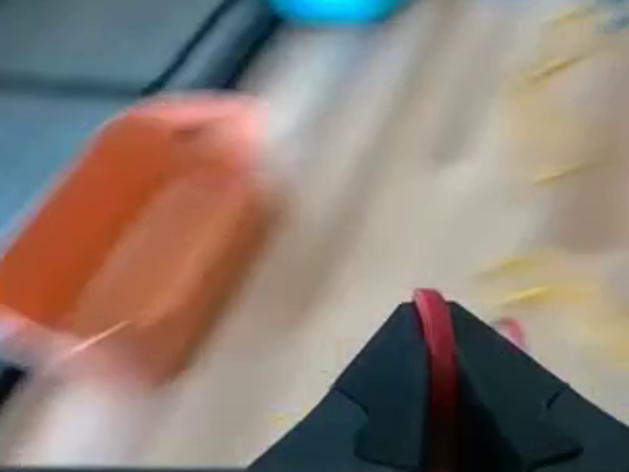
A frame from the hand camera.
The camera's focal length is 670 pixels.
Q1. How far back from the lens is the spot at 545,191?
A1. around 33cm

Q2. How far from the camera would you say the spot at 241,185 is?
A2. around 40cm

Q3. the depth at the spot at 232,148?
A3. around 38cm

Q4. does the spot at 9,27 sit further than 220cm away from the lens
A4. yes

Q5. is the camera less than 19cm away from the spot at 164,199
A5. no

